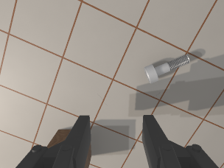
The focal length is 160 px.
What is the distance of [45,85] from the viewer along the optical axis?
0.488 ft

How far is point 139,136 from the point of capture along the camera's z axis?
0.159 m

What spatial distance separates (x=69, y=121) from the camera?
0.516ft

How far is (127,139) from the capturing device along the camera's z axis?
160 millimetres

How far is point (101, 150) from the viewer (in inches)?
6.48

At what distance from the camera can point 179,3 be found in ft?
0.416

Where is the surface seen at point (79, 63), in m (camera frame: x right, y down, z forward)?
(-0.029, -0.018, 0.142)

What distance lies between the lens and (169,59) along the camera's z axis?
0.138 meters

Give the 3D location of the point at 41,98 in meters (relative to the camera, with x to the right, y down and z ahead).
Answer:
(-0.068, 0.014, 0.152)

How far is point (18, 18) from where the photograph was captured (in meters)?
0.135

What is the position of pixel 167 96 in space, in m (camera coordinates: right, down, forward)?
(0.052, 0.013, 0.147)

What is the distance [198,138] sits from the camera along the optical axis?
15.7 cm
